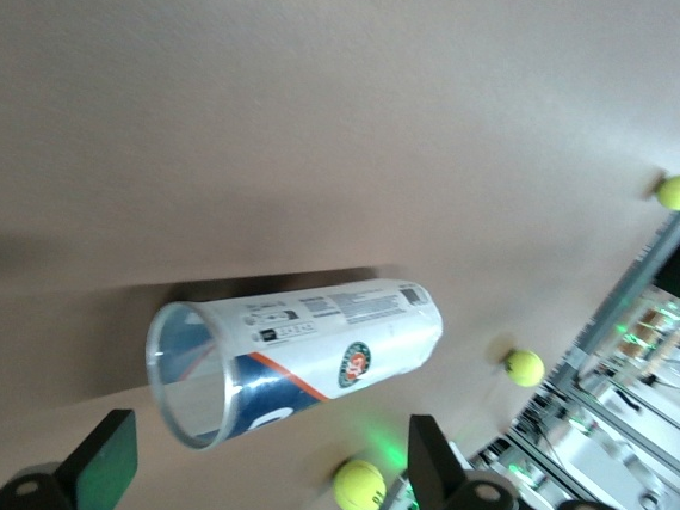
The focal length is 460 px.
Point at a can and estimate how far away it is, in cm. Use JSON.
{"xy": [241, 363], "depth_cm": 22.5}
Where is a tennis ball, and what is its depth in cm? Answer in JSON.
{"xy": [358, 485], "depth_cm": 58.9}
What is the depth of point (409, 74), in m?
0.28
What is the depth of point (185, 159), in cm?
21.5
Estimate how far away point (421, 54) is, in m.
0.28
